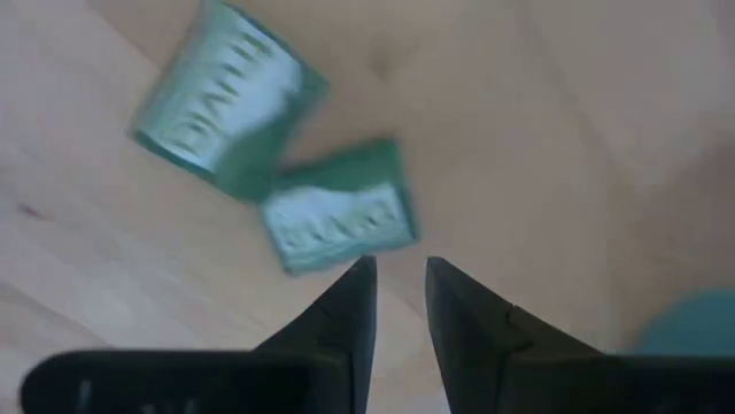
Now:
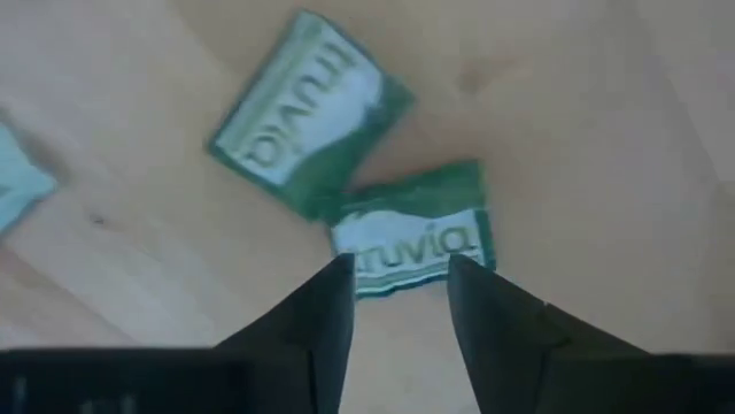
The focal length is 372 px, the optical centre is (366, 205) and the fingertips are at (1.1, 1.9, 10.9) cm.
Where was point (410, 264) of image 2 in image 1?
[337, 236]
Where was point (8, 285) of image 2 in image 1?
out of view
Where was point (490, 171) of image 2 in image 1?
[407, 152]
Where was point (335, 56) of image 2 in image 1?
[251, 46]
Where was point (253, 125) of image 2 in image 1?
[175, 112]
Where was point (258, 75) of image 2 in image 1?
[175, 63]
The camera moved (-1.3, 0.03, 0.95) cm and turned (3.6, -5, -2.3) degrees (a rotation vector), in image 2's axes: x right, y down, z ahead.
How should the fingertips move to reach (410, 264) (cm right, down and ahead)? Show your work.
Match in image 1: (337, 236)
Lens distortion: small
With the camera's turn undone = (337, 236) rotated by (-3.6, 5, 2.3) degrees = (368, 259)
Shift in x = 368 - 410 = -42 px
Pixels from centre = 368 - 366 = 2 px
Depth = (focal length * move right - pixels from centre * move ahead) / shift = (372 * (-1.3) - 2 * 0.95) / (-42) = (-483.6 - 1.9) / (-42) = -485.5 / (-42) = 11.6 cm
Right of the camera = (x - centre x) * depth / focal length = (410 - 366) * 11.6 / 372 = 1.4 cm
Down from the camera = (y - centre y) * depth / focal length = (264 - 205) * 11.6 / 372 = 1.8 cm
From the fingertips = (right, down, depth) - fingertips = (1.4, 1.8, 11.6) - (1.1, 1.9, 10.9) = (0.3, -0.1, 0.7) cm
Between the fingers? maybe
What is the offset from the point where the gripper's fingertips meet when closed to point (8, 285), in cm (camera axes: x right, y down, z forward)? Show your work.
Match in image 1: out of view, so can't triangulate
Estimated depth: about 12.6 cm
Right of the camera: about -12.3 cm
Down from the camera: about 2.7 cm
From the fingertips = (right, down, depth) - fingertips = (-12.3, 2.7, 12.6) - (1.1, 1.9, 10.9) = (-13.4, 0.8, 1.7) cm
Between the fingers? no
